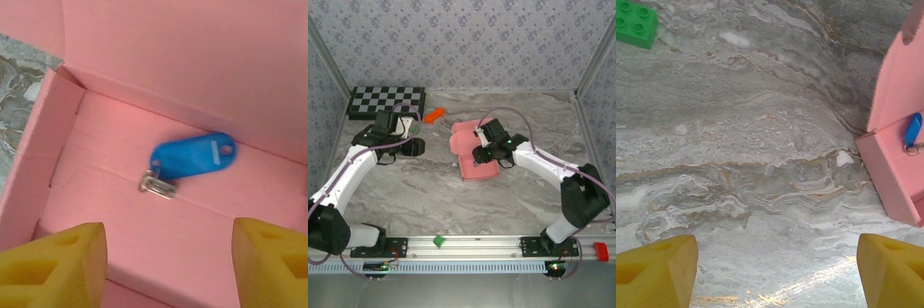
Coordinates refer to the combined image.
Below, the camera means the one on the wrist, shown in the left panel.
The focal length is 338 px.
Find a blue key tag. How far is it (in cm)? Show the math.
Location: (190, 156)
Edges: (150, 163), (236, 148)
Size in pixels = sqrt((236 - 150)^2 + (163 - 148)^2) = 87 px
True size: about 4.9 cm
Depth = focal length * true size / size in pixels = 338 * 4.9 / 87 = 19.0 cm
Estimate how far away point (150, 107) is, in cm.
19.1
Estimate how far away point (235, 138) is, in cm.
18.9
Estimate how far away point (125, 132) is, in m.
0.200
